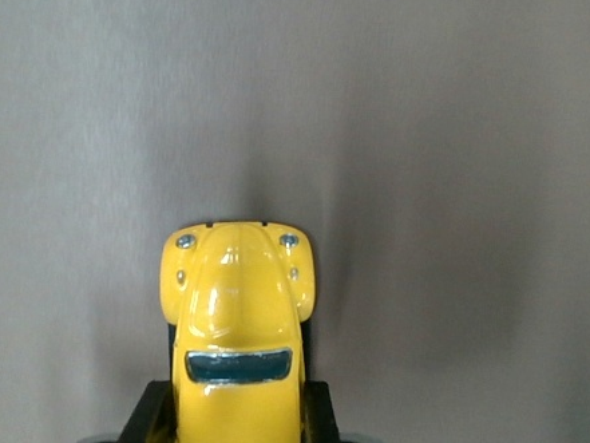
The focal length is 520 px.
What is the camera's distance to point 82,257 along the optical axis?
0.549 feet

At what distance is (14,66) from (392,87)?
0.401 ft

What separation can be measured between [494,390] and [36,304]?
16.0cm

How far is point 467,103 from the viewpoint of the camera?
174 mm

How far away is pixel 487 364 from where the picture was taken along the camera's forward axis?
0.185 m

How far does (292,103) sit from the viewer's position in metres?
0.168

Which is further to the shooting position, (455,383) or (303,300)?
(455,383)

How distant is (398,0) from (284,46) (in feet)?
0.131

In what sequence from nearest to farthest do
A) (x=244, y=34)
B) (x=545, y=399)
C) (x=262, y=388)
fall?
(x=262, y=388)
(x=244, y=34)
(x=545, y=399)

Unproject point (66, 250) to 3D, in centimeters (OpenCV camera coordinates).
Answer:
(-7.5, 1.0, 16.7)

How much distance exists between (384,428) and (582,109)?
12.9 cm

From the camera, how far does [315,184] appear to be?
0.563ft

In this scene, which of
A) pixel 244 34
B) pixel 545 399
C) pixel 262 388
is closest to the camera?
pixel 262 388

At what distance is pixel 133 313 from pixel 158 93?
7.3 cm

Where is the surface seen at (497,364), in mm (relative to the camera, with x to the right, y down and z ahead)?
(70, 50, 185)

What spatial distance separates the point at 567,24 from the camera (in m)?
0.175

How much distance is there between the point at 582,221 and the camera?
0.183 meters

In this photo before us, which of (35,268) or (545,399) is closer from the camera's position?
(35,268)

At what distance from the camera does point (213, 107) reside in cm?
16.6

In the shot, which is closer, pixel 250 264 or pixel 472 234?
pixel 250 264

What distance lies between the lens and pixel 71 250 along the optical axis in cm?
16.7

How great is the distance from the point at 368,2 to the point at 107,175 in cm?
10.2

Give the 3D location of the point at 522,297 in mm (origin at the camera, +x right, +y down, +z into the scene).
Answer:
(79, 26, 184)
